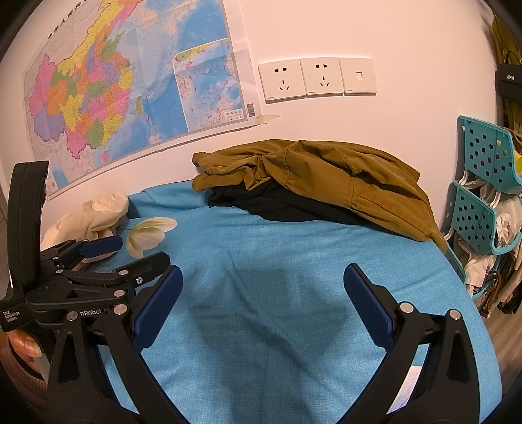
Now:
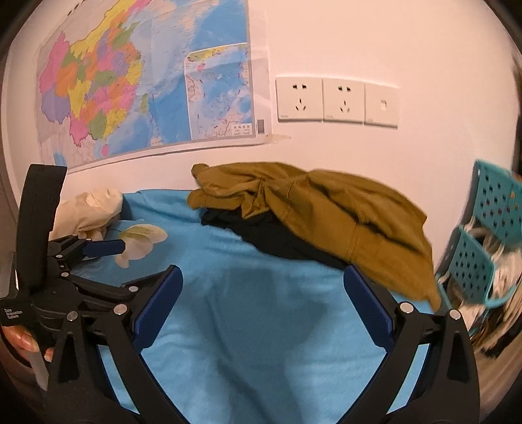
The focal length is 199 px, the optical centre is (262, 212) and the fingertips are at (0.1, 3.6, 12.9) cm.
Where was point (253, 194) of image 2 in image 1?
[253, 167]
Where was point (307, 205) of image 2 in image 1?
[304, 166]
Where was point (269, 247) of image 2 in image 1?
[275, 212]
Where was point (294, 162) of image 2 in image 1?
[286, 137]
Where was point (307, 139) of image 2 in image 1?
[295, 114]
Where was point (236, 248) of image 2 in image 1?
[244, 221]
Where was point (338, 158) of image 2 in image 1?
[325, 128]
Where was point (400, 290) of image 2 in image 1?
[403, 231]
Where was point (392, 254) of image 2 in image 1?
[389, 198]
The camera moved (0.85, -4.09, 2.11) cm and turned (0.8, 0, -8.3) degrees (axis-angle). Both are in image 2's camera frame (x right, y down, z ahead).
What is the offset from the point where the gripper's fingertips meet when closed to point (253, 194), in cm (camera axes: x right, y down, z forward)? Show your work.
In image 1: (253, 167)
Lens distortion: small
Without the rotation = (253, 167) rotated by (-0.8, 0, 8.3) degrees = (259, 169)
Parallax in y = 169 - 194 = -25 px
Pixels from centre = 169 - 212 = -43 px
Depth = (focal length * move down - pixels from centre * move ahead) / parallax = (199 * (-4.09) - (-43) * 2.11) / (-25) = (-813.91 - (-90.73)) / (-25) = -723.18 / (-25) = 28.9 cm
Right of the camera = (x - centre x) * depth / focal length = (253 - 262) * 28.9 / 199 = -1.3 cm
Down from the camera = (y - centre y) * depth / focal length = (194 - 212) * 28.9 / 199 = -2.6 cm
Offset = (right, down, depth) - fingertips = (-1.3, -2.6, 28.9) - (0.1, 3.6, 12.9) = (-1.4, -6.2, 16.0) cm
Would closing now pinch that exact spot? no
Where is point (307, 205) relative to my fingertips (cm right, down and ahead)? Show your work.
In image 1: (304, 166)
Lens distortion: small
Without the rotation = (304, 166) rotated by (-0.8, 0, 8.3) degrees = (310, 175)
Parallax in y = 175 - 205 = -30 px
Pixels from centre = 175 - 212 = -37 px
Depth = (focal length * move down - pixels from centre * move ahead) / parallax = (199 * (-4.09) - (-37) * 2.11) / (-30) = (-813.91 - (-78.07)) / (-30) = -735.84 / (-30) = 24.5 cm
Right of the camera = (x - centre x) * depth / focal length = (307 - 262) * 24.5 / 199 = 5.5 cm
Down from the camera = (y - centre y) * depth / focal length = (205 - 212) * 24.5 / 199 = -0.9 cm
Offset = (right, down, depth) - fingertips = (5.5, -0.9, 24.5) - (0.1, 3.6, 12.9) = (5.4, -4.5, 11.6) cm
Would closing now pinch that exact spot? no
